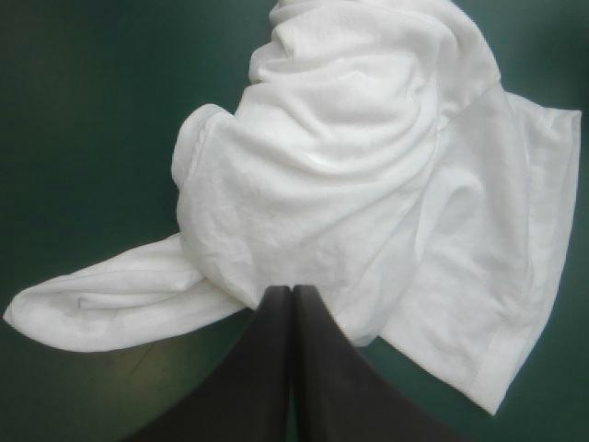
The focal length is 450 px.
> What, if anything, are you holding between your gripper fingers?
Nothing
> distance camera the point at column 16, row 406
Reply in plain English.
Along the camera's viewing axis, the point at column 16, row 406 is 0.27 m out.
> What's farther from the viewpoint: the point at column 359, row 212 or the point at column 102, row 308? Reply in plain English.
Checking the point at column 359, row 212 against the point at column 102, row 308, the farther from the camera turns out to be the point at column 102, row 308.
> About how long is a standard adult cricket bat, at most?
A cricket bat can be at most about 96.5 centimetres long.
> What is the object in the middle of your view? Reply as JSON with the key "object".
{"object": "crumpled white cloth"}
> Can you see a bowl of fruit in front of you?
No, no bowl of fruit
